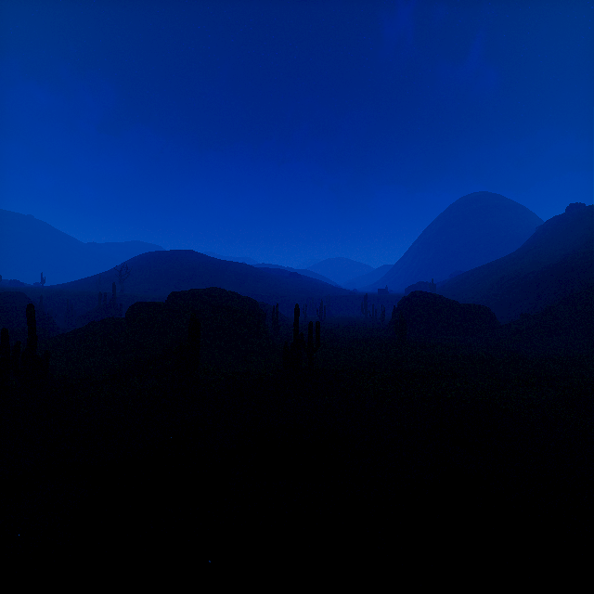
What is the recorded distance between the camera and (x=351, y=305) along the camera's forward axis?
259 feet

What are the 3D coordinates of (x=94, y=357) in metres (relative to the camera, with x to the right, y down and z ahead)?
(-13.21, 3.96, 19.34)

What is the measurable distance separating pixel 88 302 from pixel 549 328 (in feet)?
218

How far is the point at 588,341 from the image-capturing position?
23938 mm

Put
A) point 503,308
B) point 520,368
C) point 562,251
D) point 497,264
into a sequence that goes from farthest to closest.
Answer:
point 497,264 > point 562,251 > point 503,308 > point 520,368

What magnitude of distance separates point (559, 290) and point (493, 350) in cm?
2129

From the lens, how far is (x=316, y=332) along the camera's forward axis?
14.7 meters

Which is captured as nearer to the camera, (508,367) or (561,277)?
(508,367)

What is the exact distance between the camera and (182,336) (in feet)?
65.0

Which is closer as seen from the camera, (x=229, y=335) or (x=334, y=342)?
(x=229, y=335)

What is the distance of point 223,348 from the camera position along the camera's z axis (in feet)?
75.5

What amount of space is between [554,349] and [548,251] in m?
49.4

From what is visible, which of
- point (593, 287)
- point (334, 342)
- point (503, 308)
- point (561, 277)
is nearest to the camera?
point (334, 342)

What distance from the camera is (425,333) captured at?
33.6 metres

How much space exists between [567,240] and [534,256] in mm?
8167

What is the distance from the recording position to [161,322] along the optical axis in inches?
904

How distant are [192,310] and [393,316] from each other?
974 inches

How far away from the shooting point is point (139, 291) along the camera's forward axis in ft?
222

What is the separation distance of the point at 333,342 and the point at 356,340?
2.49 meters

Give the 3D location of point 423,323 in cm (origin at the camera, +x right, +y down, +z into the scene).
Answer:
(1464, 306, 3431)

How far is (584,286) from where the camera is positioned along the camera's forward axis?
3300 cm

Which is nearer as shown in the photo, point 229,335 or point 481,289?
point 229,335

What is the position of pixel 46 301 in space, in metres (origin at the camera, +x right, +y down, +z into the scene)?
(-42.93, 0.72, 50.97)
